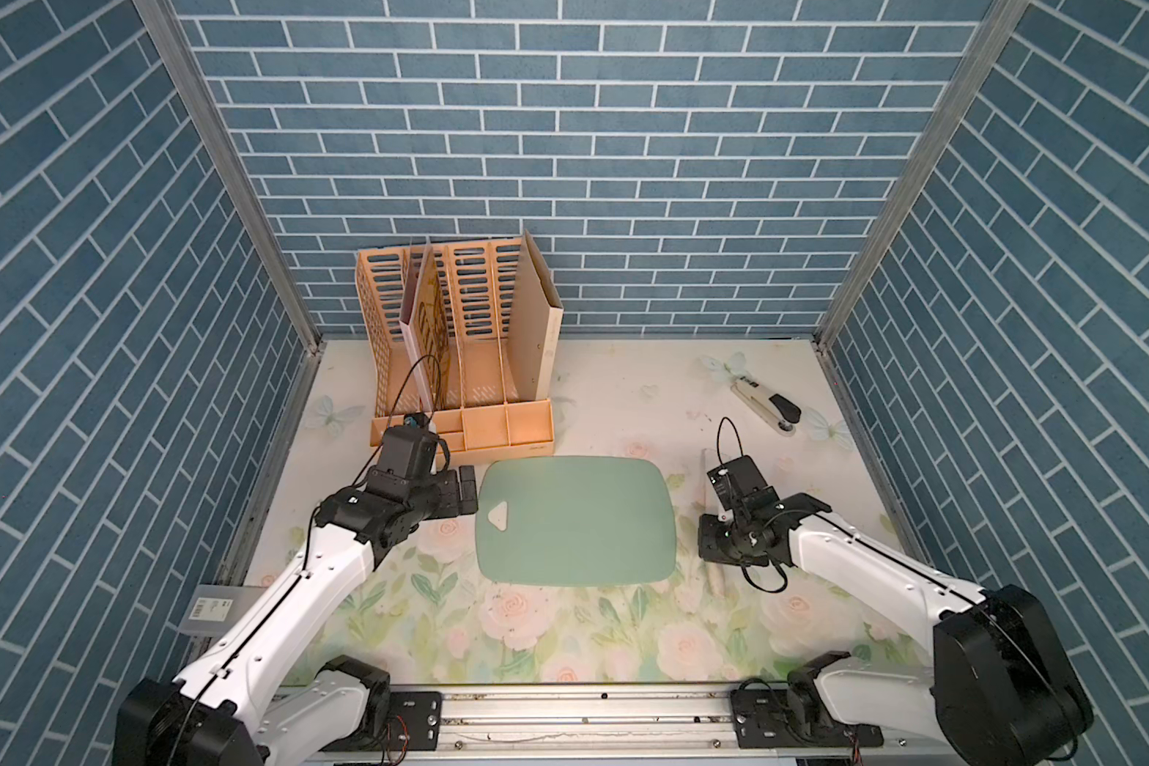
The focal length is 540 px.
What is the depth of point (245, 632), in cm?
44.7
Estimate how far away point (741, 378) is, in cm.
112.7
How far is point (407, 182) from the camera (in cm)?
98.0
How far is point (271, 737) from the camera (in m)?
0.482
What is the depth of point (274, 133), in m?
0.910
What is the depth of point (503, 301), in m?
1.128
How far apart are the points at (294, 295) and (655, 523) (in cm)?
87.1
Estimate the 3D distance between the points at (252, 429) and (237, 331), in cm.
18.9
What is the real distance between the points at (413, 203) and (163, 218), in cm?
39.3
